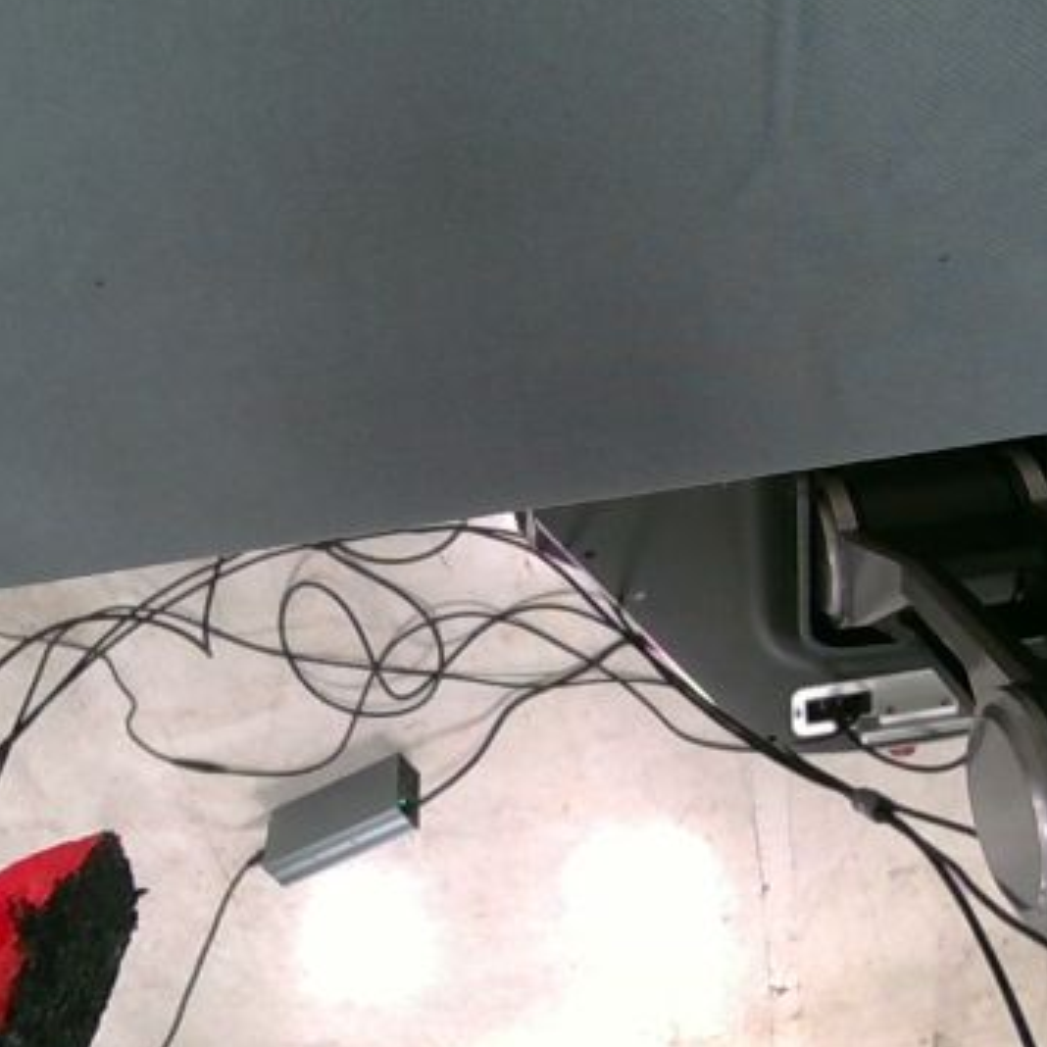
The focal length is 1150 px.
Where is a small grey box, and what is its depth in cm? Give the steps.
Position in the image: (354, 816)
Edge pixels: (262, 853), (419, 786)
Apparent size = √((419 − 262)² + (853 − 786)²) = 171 px
Actual size ≈ 21.6 cm
Distance = focal length × actual size / apparent size = 1150 × 21.6 / 171 = 145.3 cm
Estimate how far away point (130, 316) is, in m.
0.210
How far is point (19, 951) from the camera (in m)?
0.077
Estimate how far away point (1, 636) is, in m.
1.291
